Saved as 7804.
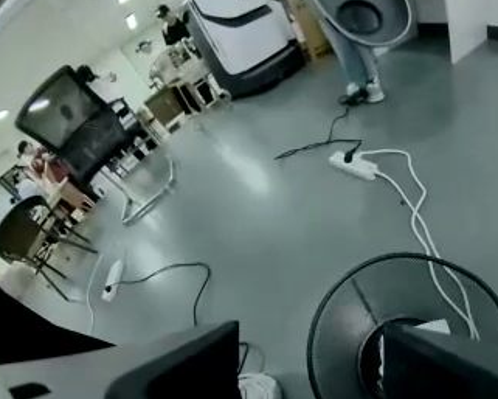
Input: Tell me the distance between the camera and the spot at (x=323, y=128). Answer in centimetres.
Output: About 107.2 cm
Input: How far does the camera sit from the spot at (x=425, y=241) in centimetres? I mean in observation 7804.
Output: About 46.5 cm
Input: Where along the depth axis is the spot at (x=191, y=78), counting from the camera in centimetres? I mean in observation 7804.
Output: About 253.7 cm
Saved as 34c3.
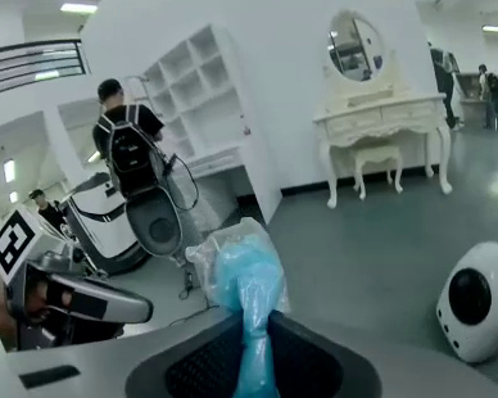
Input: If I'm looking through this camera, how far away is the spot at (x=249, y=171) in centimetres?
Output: About 157.3 cm
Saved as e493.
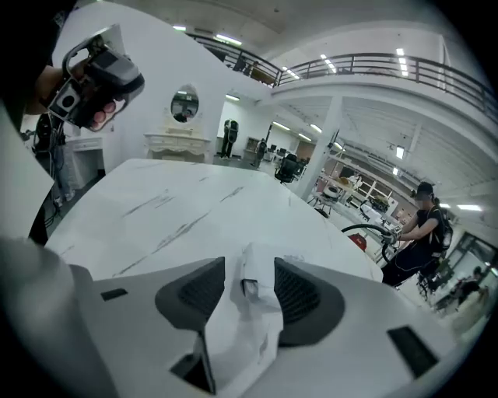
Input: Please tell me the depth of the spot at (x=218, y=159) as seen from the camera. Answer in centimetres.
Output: About 396.6 cm
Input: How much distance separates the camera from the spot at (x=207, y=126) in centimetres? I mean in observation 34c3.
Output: About 202.2 cm
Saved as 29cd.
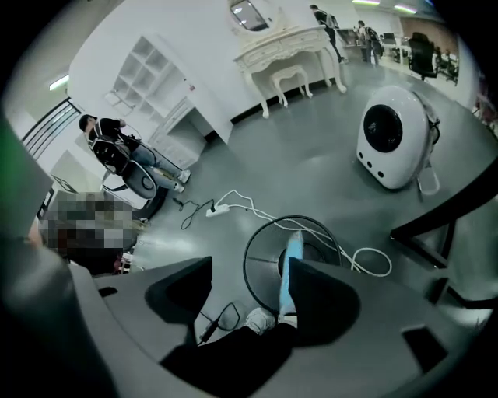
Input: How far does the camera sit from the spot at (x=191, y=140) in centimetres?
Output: About 162.1 cm
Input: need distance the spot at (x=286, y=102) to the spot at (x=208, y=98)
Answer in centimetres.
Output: About 99.6 cm
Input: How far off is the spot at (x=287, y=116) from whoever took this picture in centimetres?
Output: About 102.6 cm
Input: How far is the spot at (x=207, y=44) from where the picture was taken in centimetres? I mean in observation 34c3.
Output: About 158.6 cm
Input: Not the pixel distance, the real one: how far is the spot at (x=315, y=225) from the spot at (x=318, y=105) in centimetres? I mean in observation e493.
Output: About 389.6 cm
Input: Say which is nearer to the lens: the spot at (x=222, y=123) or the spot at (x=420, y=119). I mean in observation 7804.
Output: The spot at (x=420, y=119)
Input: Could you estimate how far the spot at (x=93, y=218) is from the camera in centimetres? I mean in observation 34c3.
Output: About 162.1 cm
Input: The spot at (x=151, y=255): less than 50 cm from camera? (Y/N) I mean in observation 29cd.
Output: N
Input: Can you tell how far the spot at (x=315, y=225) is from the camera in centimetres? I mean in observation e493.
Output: About 31.3 cm
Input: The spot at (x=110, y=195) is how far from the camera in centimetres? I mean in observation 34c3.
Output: About 178.1 cm
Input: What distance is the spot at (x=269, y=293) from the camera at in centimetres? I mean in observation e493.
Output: About 11.5 cm
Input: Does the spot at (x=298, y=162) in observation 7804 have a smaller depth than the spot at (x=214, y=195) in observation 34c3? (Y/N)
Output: Y
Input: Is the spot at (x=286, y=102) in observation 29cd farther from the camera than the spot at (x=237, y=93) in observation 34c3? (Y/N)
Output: N
